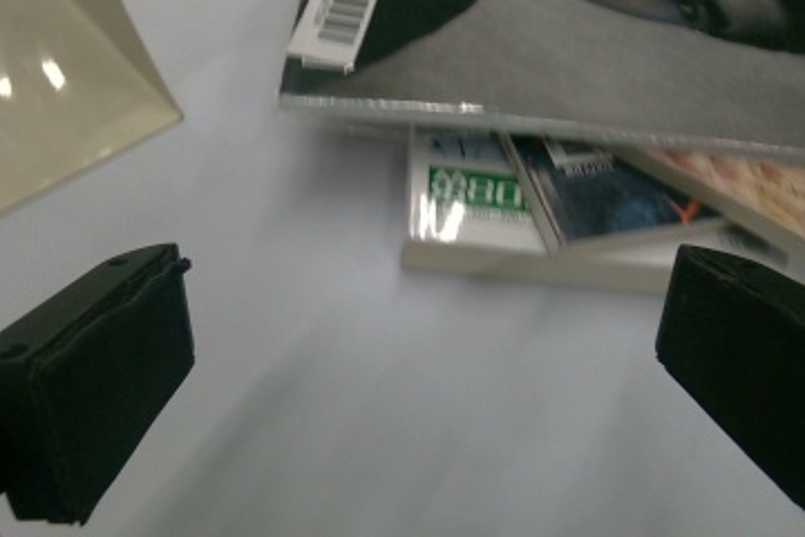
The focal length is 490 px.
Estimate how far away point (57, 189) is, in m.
0.152
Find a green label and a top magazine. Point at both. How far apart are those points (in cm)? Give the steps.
Green label: pixel (481, 189), depth ≈ 14.4 cm
Top magazine: pixel (718, 74), depth ≈ 15.2 cm
Difference across the image ≈ 8.6 cm
Depth difference = 15.2 − 14.4 = 0.8 cm
Distance = √(difference across the image² + depth difference²) = √(8.6² + 0.8²) = 8.6 cm
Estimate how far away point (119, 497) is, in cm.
11.3
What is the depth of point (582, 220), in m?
0.132
